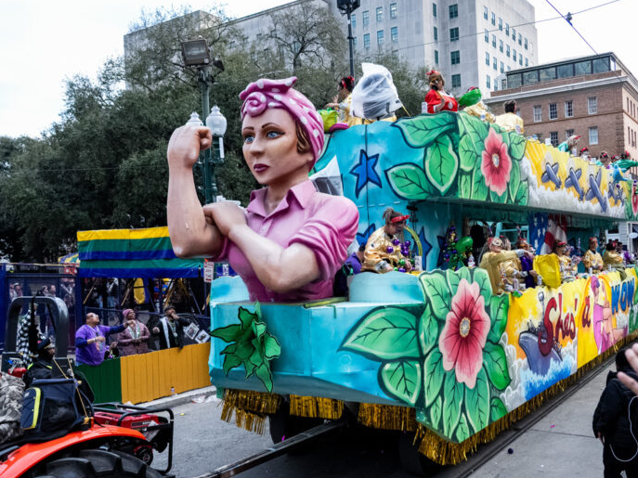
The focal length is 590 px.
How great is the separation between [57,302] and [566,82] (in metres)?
49.1

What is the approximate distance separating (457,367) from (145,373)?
6.20 m

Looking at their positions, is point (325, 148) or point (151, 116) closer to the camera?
point (325, 148)

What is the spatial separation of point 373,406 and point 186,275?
11029 mm

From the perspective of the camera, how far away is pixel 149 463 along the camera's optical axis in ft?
14.9

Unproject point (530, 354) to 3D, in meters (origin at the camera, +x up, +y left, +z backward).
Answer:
(-1.43, -2.63, -7.01)

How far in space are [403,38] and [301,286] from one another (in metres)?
57.6

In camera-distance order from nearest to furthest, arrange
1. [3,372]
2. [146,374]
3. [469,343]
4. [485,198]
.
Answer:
1. [3,372]
2. [469,343]
3. [485,198]
4. [146,374]

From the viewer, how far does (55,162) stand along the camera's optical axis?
2790 cm

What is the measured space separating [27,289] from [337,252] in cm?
1567

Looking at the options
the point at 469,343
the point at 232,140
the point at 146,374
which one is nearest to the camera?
the point at 469,343

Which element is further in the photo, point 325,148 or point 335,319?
point 325,148

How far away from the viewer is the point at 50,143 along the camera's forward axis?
3069 centimetres

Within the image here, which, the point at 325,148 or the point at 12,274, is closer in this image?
the point at 325,148

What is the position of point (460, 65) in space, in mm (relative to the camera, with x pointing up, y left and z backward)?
(17301, -14103, -57948)

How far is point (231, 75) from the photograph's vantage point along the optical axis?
84.9ft

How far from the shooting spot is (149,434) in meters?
5.40

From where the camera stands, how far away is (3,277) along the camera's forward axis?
59.8 ft

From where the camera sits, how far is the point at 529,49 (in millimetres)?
67590

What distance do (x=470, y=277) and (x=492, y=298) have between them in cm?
57

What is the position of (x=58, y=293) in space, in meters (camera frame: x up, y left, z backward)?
(-1.65, 7.68, -18.23)

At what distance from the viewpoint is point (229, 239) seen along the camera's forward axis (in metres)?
4.77

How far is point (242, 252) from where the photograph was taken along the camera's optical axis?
181 inches
